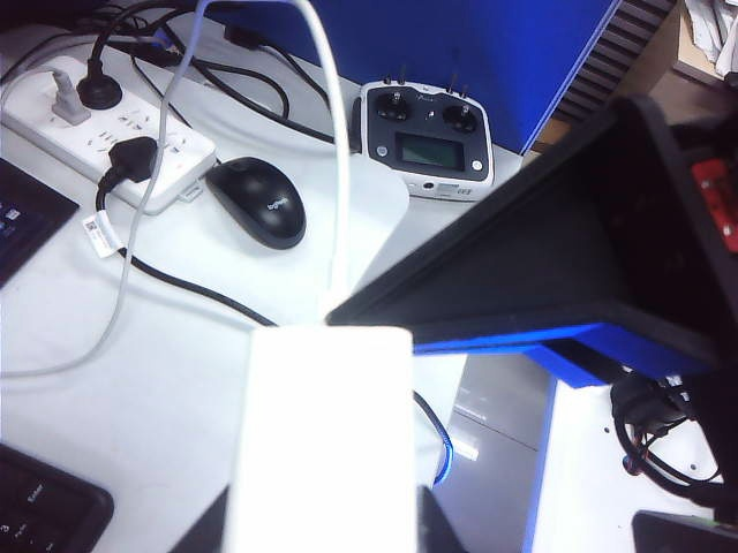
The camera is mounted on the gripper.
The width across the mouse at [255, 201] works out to 0.061 m.
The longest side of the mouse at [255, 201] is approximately 0.101 m.
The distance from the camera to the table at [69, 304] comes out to 0.404 m.
